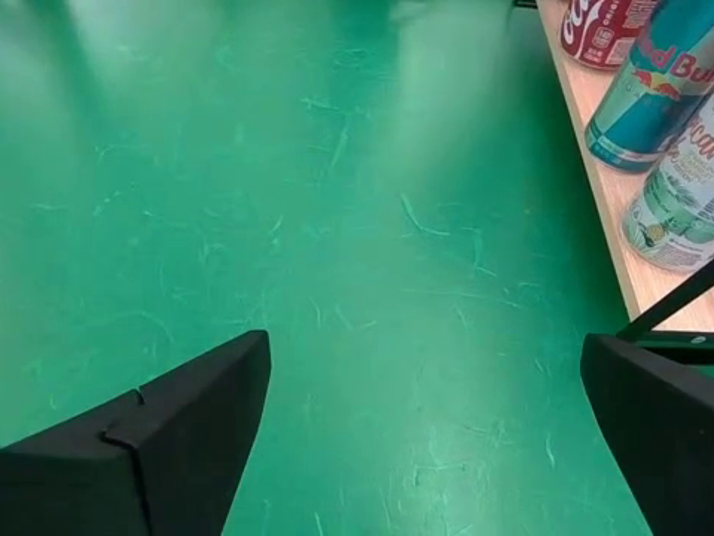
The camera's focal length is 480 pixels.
viewer distance to the point at (128, 408) = 2.8 inches
viewer distance to the point at (252, 289) = 12.3 inches
viewer distance to the point at (316, 168) = 14.5 inches
viewer distance to the point at (142, 505) = 2.4 inches
viewer distance to the point at (241, 191) = 13.9 inches
